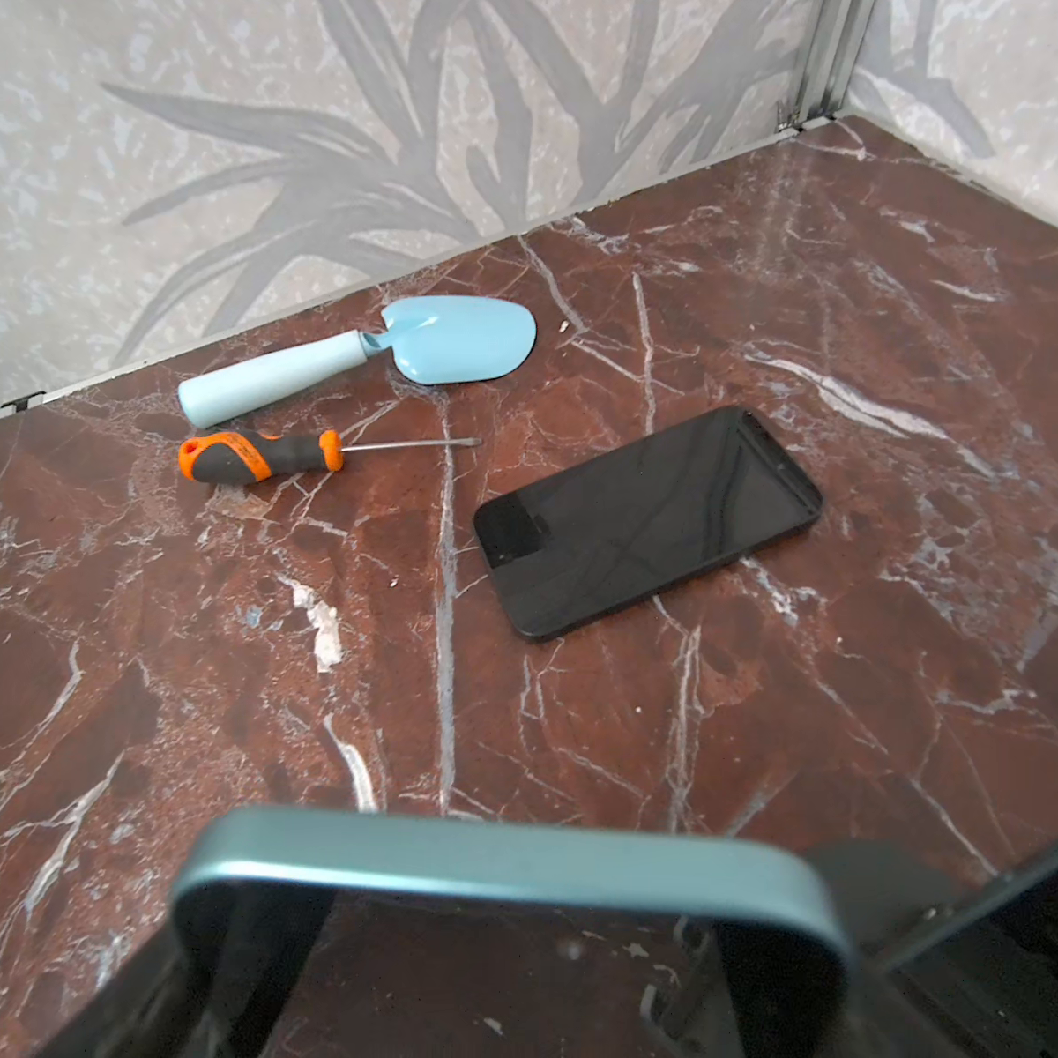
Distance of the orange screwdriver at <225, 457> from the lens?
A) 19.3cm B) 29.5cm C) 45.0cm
B
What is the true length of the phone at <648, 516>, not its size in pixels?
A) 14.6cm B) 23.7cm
A
